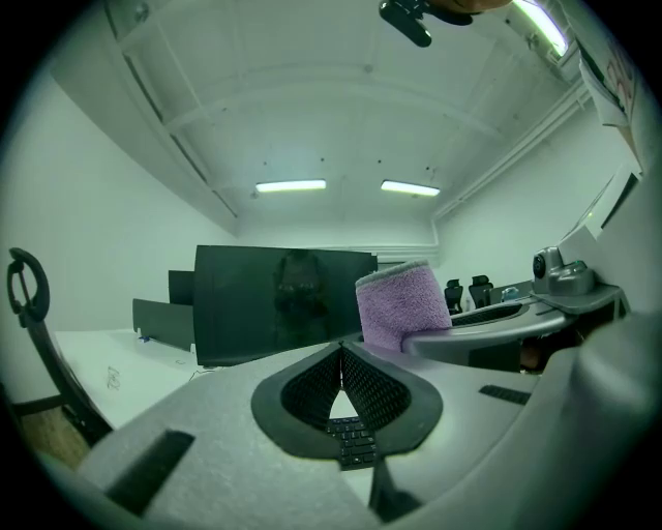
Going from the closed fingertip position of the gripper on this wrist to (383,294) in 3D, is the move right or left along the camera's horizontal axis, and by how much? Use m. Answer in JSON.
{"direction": "right", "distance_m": 0.027}

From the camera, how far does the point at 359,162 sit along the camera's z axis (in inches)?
104.35

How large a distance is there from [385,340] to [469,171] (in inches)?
168.30

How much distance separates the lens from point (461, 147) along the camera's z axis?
2022 mm

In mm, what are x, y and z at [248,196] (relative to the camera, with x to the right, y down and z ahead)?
(-2123, -1645, 3317)

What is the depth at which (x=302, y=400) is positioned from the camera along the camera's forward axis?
6.1 cm

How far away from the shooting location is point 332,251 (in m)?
0.53

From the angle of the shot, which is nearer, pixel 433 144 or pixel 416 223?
pixel 433 144

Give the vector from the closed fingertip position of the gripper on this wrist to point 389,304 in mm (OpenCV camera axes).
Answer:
(31, -23, 1)

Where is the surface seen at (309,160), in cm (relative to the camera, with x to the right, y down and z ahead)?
(-50.6, -194.1, 260.8)

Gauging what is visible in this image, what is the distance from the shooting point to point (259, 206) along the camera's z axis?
3725 millimetres

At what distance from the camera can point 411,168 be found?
2719 mm

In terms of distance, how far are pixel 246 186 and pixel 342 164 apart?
2.14 metres

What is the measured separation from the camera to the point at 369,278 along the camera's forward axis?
0.12m

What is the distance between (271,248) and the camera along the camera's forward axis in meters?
0.46

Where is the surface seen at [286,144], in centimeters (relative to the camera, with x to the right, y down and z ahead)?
(-86.4, -204.4, 221.8)

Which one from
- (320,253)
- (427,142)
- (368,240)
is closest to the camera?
(320,253)

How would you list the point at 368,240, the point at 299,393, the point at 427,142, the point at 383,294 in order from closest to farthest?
1. the point at 299,393
2. the point at 383,294
3. the point at 427,142
4. the point at 368,240

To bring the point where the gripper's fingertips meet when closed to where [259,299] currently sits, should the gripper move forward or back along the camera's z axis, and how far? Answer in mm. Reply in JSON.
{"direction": "forward", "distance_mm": 321}

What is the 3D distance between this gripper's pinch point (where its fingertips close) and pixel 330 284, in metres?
0.40

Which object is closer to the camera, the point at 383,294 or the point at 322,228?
the point at 383,294

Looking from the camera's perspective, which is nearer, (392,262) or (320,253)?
(320,253)

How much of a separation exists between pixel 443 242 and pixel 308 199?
3.50 m

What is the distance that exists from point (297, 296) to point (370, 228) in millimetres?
3551

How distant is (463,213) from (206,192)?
218.10 inches

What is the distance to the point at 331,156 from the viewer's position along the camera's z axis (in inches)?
99.82

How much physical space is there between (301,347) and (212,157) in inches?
142.14
